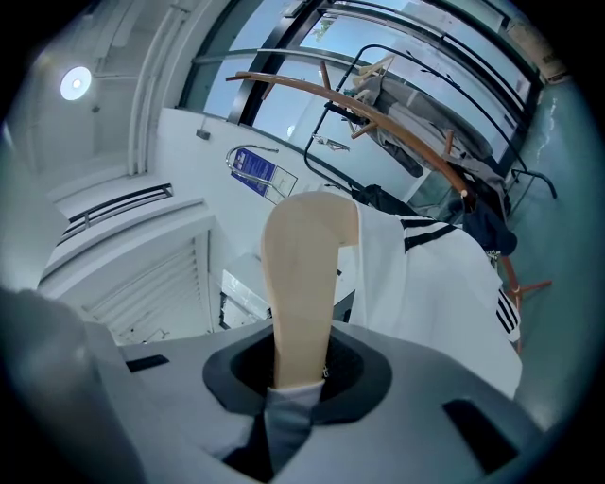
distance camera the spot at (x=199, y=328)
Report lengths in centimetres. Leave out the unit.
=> 359.3
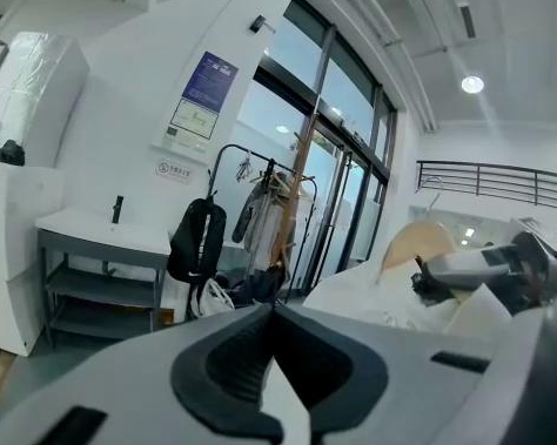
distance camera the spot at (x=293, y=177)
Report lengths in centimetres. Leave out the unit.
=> 161.1
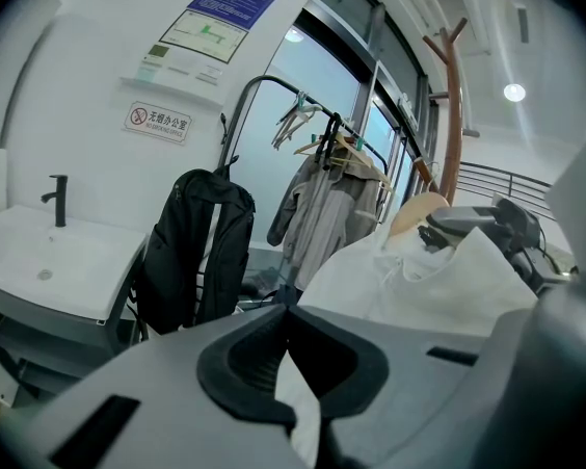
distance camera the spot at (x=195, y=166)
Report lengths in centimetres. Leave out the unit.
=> 48.8
